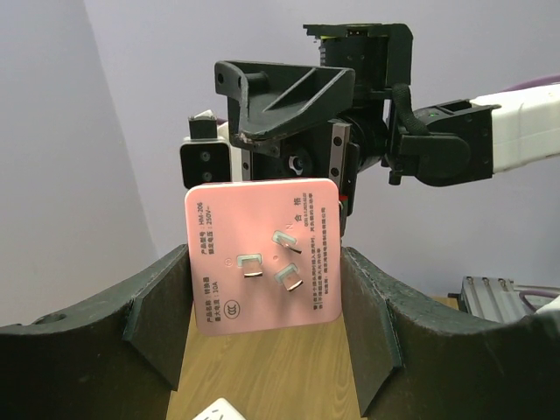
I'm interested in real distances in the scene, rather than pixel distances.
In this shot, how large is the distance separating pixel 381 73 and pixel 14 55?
2.036 ft

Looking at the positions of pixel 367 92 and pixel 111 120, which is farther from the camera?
pixel 111 120

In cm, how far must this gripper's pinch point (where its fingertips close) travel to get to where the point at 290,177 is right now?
12.2

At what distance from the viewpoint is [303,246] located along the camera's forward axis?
13.7 centimetres

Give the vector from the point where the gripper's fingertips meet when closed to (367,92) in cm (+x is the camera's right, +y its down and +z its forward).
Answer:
(7.3, -11.3, 12.0)

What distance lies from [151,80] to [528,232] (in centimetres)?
81.1

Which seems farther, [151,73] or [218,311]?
[151,73]

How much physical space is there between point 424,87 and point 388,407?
62.0 centimetres

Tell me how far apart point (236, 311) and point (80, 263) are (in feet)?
2.227

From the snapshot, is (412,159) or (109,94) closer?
(412,159)

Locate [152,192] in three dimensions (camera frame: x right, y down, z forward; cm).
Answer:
(-31.8, -5.6, 83.7)

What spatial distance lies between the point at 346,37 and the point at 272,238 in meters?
0.193

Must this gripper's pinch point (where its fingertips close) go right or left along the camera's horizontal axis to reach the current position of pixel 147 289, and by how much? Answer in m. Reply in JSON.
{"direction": "left", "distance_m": 0.031}

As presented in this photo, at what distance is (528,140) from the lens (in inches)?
10.53

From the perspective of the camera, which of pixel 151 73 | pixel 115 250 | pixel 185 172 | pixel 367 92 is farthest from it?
pixel 115 250

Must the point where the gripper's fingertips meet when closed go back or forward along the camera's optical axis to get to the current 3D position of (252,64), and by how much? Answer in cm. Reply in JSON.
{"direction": "forward", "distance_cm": 7.1}

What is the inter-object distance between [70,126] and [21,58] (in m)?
0.130

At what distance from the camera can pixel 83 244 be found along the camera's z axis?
69.6 cm

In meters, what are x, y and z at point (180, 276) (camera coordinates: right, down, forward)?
(-0.034, 0.021, 0.116)

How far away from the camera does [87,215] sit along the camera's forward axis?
70.1 centimetres

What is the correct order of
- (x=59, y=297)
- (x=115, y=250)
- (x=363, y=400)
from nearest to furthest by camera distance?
(x=363, y=400), (x=59, y=297), (x=115, y=250)

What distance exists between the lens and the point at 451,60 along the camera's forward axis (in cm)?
56.6

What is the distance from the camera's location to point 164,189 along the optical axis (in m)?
0.825

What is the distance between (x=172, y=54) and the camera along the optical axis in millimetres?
690

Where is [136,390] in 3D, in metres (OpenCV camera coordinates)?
(-0.034, 0.041, 0.080)

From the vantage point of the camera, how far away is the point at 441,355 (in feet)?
0.167

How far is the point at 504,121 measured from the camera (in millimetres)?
262
